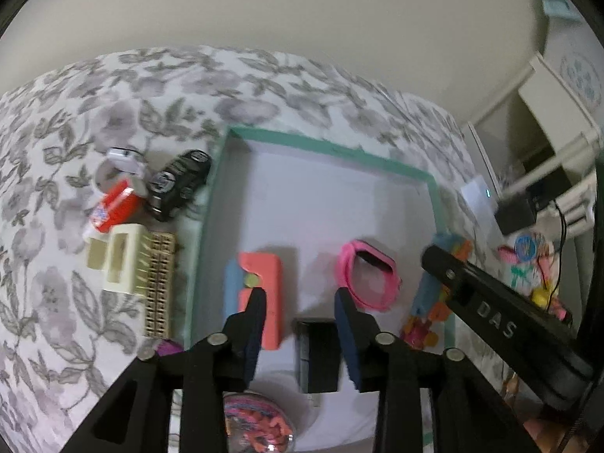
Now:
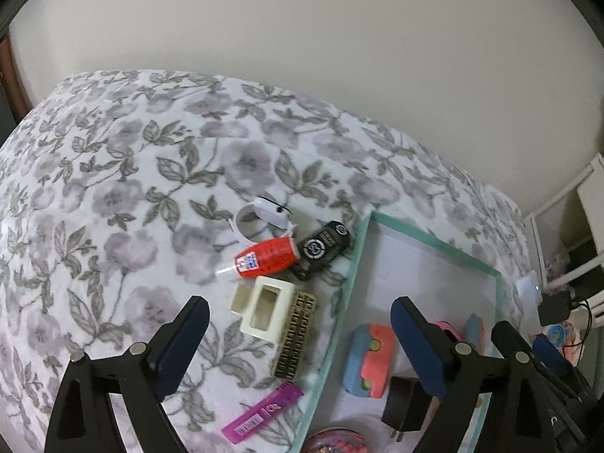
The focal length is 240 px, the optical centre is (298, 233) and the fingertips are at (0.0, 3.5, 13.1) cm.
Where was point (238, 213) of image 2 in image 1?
[98, 172]
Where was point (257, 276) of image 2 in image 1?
[111, 227]
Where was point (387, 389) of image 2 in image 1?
[289, 336]
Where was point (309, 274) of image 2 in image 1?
[167, 212]
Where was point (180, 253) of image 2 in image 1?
[60, 229]
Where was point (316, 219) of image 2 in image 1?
[176, 154]
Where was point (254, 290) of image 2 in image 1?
[109, 242]
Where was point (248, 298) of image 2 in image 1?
[105, 251]
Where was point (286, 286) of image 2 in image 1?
[132, 228]
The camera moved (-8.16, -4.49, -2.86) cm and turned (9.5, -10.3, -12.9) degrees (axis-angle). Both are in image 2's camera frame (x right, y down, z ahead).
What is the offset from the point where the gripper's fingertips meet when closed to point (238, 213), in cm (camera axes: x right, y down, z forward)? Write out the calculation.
Same point in image 1: (98, 172)
Lens distortion: too large to triangulate
Estimated depth ≈ 22.4 cm
Right of the camera = (x - centre x) * depth / focal length = (238 - 298) * 22.4 / 240 = -5.6 cm
Down from the camera = (y - centre y) * depth / focal length = (213 - 233) * 22.4 / 240 = -1.9 cm
From the fingertips = (right, down, depth) - fingertips = (-5.6, -1.9, 22.4) - (0.0, 3.5, 13.1) = (-5.6, -5.4, 9.3) cm
Between the fingers? no
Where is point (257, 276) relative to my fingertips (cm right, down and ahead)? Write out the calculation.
Same point in image 1: (111, 227)
Lens distortion: too large to triangulate
Estimated depth ≈ 20.1 cm
Right of the camera = (x - centre x) * depth / focal length = (257 - 298) * 20.1 / 240 = -3.4 cm
Down from the camera = (y - centre y) * depth / focal length = (276 - 233) * 20.1 / 240 = 3.6 cm
From the fingertips = (right, down, depth) - fingertips = (-3.4, 3.6, 20.1) - (0.0, 3.5, 13.1) = (-3.4, 0.1, 7.0) cm
Between the fingers? no
